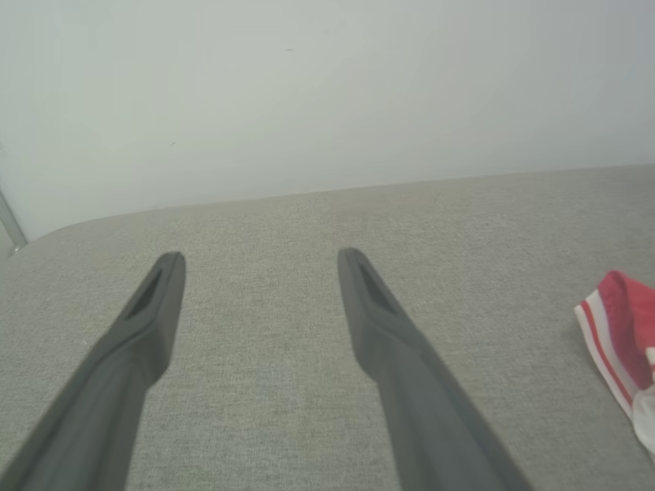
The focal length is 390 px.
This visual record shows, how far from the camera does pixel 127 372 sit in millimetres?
70

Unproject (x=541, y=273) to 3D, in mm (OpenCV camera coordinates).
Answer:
(162, 21, 311)

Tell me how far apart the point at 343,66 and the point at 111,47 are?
0.352m

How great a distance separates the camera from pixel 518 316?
0.274 metres

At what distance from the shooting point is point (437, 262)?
0.331 meters

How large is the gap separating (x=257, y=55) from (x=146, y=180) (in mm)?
291

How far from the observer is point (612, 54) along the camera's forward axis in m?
0.596

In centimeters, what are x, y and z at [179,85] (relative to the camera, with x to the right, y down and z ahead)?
(-23.0, -25.1, 57.3)

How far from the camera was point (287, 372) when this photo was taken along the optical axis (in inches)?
9.64

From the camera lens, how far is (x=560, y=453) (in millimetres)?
202

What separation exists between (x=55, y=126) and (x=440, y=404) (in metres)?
0.744

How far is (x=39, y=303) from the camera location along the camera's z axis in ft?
1.065

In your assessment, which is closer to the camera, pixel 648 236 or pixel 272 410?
pixel 272 410

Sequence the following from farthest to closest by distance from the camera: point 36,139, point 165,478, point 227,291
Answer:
point 36,139 > point 227,291 > point 165,478

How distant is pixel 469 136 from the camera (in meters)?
0.648

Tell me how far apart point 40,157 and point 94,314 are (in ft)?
1.612

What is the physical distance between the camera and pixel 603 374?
0.234 meters

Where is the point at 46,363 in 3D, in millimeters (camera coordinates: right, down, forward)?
(-205, 87, 260)

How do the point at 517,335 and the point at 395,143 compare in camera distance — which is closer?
the point at 517,335

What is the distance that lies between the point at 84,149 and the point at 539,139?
2.500 ft

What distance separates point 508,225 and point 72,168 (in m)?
0.679

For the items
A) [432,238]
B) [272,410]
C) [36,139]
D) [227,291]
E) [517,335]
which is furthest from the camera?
[36,139]

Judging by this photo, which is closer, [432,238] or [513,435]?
[513,435]
